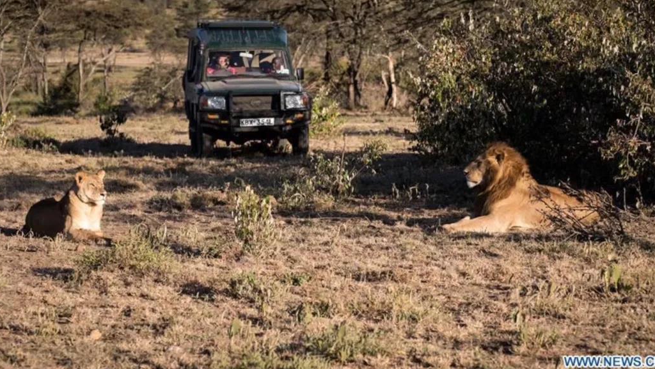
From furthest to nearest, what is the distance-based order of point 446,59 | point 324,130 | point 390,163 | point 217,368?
point 324,130 > point 390,163 > point 446,59 > point 217,368

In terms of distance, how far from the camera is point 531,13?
19.5m

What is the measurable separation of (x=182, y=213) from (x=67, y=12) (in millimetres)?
39437

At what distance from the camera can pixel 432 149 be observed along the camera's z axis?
23.4 metres

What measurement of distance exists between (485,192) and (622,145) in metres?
1.34

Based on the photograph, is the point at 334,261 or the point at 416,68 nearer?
the point at 334,261

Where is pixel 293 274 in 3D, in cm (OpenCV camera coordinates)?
(-22, 58, 1266)

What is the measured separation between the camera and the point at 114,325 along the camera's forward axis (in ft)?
34.2

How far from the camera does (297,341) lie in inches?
388

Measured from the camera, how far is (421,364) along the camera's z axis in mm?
9203

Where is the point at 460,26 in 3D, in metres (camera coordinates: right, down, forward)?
(1.46, -1.74, 21.50)

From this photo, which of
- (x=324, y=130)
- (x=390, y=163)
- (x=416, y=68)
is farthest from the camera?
(x=416, y=68)

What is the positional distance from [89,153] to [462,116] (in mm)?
9155

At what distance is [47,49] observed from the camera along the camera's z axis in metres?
68.3

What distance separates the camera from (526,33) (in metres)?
19.4

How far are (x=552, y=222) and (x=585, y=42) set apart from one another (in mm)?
3794

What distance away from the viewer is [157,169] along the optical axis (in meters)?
24.4

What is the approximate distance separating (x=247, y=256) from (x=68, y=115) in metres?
39.3

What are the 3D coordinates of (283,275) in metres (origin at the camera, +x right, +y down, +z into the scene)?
(-0.28, 0.59, 12.61)

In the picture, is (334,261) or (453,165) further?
(453,165)

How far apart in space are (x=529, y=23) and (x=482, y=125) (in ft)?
4.27

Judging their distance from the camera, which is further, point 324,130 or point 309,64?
point 309,64

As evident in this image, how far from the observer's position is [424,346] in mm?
9640
